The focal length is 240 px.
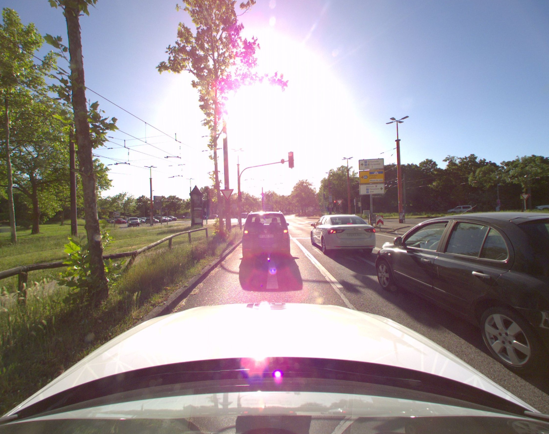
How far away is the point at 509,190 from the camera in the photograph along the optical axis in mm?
58309

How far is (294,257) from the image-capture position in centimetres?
845

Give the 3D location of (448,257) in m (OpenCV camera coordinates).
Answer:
(2.22, 0.52, 3.19)

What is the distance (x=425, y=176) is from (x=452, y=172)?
964 cm

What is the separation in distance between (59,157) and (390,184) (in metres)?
69.0

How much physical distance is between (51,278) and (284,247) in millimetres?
6310

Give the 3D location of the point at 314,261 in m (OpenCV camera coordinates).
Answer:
(1.26, 1.41, 7.76)

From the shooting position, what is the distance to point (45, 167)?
23.6 m

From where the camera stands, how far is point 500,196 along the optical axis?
58618 mm

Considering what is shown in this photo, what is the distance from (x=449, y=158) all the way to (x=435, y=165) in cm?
335

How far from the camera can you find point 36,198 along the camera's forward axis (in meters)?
25.6

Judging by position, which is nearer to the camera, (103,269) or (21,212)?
(103,269)

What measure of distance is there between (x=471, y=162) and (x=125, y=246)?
7597 cm

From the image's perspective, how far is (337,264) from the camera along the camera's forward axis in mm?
7208

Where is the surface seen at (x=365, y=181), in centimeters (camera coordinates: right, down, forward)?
(838, -329, 2261)

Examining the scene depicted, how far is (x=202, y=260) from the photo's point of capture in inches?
276

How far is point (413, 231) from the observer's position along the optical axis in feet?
13.8

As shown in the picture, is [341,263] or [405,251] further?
[341,263]

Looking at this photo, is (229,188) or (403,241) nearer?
(403,241)

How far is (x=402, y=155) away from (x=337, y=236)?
25863 millimetres

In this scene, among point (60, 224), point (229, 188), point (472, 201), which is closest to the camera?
point (229, 188)

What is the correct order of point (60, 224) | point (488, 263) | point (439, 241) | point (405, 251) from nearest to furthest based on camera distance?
point (488, 263), point (439, 241), point (405, 251), point (60, 224)

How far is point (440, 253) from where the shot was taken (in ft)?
11.0
